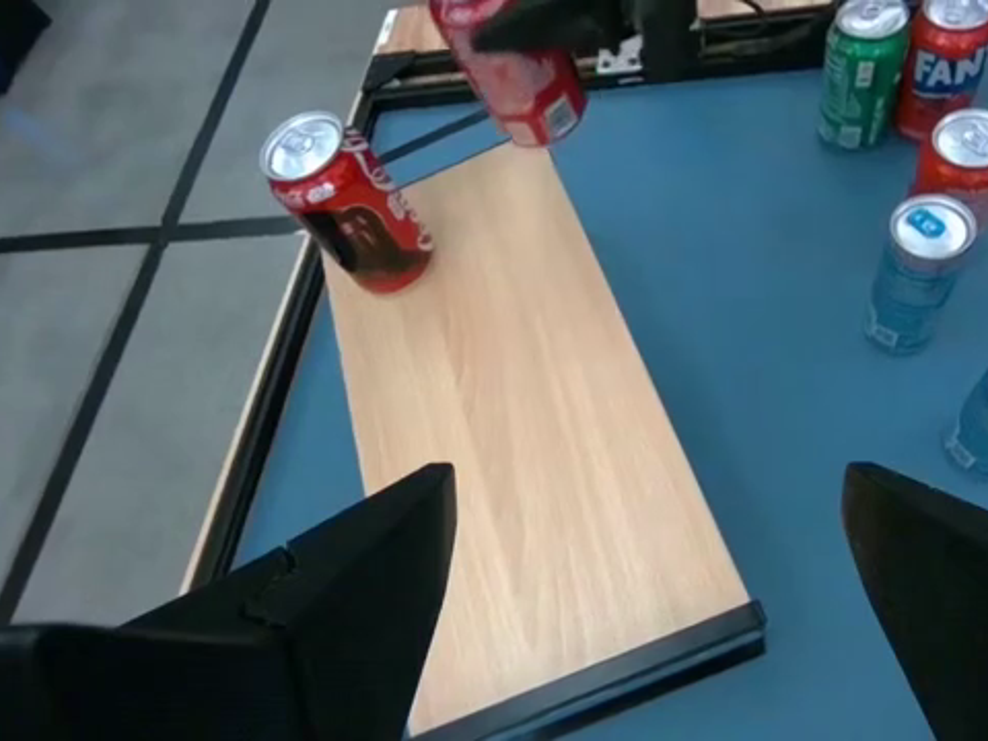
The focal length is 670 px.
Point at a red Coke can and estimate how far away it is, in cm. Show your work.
Position in the image: (937, 93)
Opposite edges: (907, 60), (981, 74)
Span in the image = sqrt((981 - 907)**2 + (74 - 60)**2) = 75 px
Real span ~ 6.3 cm
Distance from the camera = focal length * real span / span in the image = 670 * 6.3 / 75 = 56.3 cm
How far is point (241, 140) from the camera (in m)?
2.138
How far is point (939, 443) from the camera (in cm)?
52.3
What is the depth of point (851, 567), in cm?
50.3
